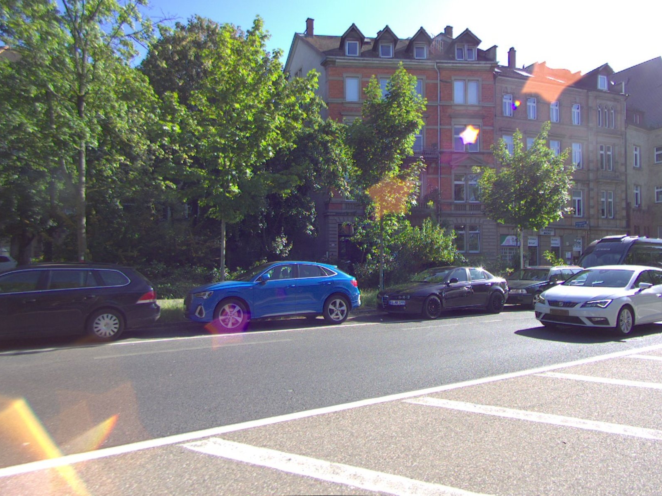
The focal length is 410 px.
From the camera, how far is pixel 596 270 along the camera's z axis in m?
10.9

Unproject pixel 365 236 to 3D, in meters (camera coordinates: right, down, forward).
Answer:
(1.75, -0.55, 20.99)

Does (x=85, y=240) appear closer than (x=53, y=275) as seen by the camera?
No

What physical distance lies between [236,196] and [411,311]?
5743 mm

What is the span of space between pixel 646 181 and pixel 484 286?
36427 mm

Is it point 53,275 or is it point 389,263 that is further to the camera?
point 389,263

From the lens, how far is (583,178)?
35004 mm

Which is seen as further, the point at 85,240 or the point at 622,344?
the point at 85,240

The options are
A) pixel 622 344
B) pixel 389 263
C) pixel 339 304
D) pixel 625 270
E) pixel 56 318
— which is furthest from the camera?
pixel 389 263

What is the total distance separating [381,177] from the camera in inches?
533

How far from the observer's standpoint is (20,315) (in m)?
7.18

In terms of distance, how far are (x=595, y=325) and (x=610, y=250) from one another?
44.8ft

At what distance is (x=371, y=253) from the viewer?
60.6 feet

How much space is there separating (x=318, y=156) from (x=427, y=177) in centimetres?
1573

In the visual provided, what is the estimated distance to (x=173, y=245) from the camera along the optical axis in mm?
16893

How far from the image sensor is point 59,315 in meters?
7.48

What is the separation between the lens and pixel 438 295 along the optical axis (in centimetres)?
1141

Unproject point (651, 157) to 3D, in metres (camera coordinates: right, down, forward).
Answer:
(29.83, -8.10, 38.15)

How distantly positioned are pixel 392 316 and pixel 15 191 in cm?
1286

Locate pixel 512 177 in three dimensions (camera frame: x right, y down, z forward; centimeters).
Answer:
(766, -283, 1722)

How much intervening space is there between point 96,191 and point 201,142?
729cm

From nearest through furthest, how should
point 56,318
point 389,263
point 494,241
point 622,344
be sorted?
point 622,344 < point 56,318 < point 389,263 < point 494,241

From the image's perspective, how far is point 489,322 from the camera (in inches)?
369
